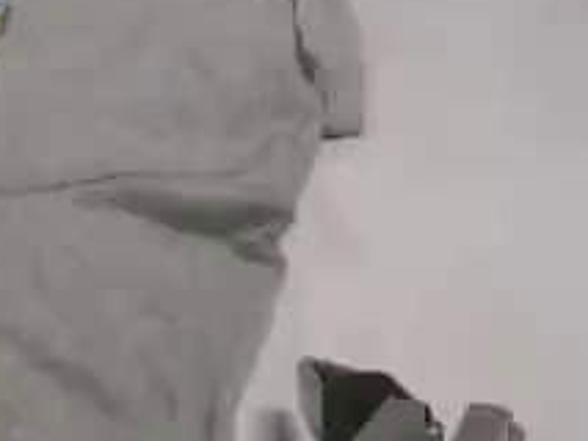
<question>I need to know: is point (241, 125) nearer the camera than point (525, 354) is?
1: Yes 2: No</question>
<answer>2</answer>
<question>What depth would a depth sensor at the camera report for the cloth at (15, 169)?
1: 33.5 cm 2: 69.0 cm 3: 7.9 cm 4: 16.3 cm</question>
<answer>1</answer>
<question>Give me the direct distance from point (106, 326) to the cloth at (15, 169).
1: 9.9 cm 2: 21.3 cm</question>
<answer>1</answer>
<question>Tell me which of point (106, 326) and point (208, 106) sits nearer to the lens.
1: point (106, 326) 2: point (208, 106)</question>
<answer>1</answer>
<question>Checking: how far is point (26, 390) from my camera right now?
1: 42.8 cm 2: 13.4 cm 3: 23.9 cm</question>
<answer>3</answer>
<question>Could you tell me how far apart point (335, 243) and point (26, 390) really are?
1: 13.3 cm 2: 42.5 cm 3: 23.8 cm 4: 7.5 cm</question>
<answer>1</answer>
